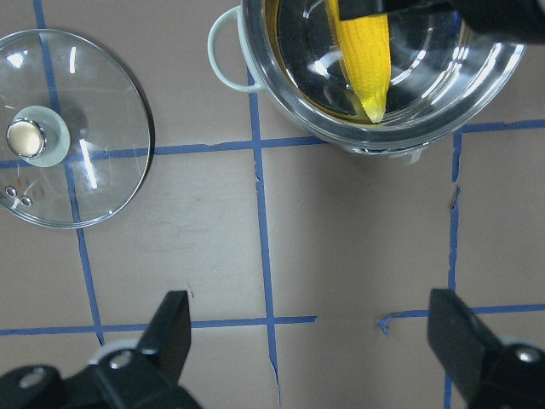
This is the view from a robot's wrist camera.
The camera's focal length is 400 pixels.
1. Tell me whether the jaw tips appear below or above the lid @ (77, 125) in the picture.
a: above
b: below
b
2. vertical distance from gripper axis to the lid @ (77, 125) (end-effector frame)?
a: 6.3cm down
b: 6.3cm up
b
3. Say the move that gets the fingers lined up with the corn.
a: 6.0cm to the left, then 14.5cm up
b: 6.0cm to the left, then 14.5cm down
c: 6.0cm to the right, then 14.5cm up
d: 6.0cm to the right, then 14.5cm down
c
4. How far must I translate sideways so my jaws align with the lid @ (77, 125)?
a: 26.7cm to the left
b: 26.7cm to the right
a
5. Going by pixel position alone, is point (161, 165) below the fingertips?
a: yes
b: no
b
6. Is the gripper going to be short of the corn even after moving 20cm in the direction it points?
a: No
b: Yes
b
